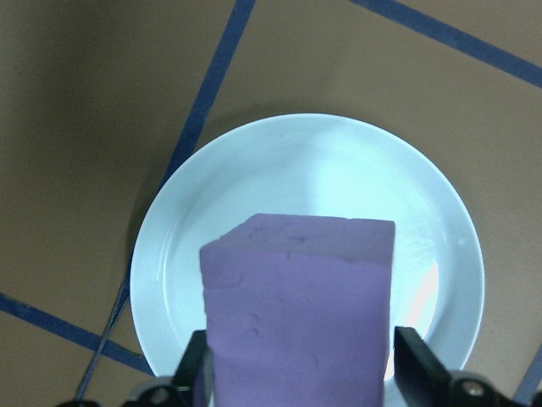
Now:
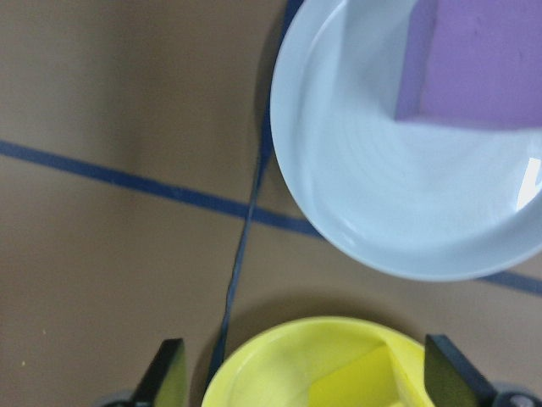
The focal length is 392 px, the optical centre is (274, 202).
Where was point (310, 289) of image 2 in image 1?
out of view
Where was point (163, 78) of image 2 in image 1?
[28, 184]
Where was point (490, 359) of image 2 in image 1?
out of view
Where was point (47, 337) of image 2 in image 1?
out of view
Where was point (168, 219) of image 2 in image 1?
[8, 336]
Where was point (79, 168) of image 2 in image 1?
out of view
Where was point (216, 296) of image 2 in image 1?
out of view
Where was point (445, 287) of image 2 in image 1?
out of view
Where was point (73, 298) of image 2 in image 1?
out of view
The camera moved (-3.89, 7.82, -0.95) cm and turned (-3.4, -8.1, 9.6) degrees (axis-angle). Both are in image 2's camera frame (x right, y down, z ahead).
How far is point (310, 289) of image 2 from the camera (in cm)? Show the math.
Match in image 1: out of view, so can't triangulate
Estimated depth ≈ 26.5 cm
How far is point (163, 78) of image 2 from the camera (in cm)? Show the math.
Match in image 1: (28, 184)
Lens distortion: small
With the camera's turn undone = (28, 184) rotated by (3.4, 8.1, -9.6) degrees = (97, 197)
Disparity in y = 197 − 78 = 119 px
Pixels from centre = 197 − 202 = -5 px
Depth = (focal length × move down − pixels from centre × move ahead) / disparity = (392 × 7.82 − (-5) × (-0.95)) / 119 = (3065.44 − 4.75) / 119 = 3060.69 / 119 = 25.7 cm
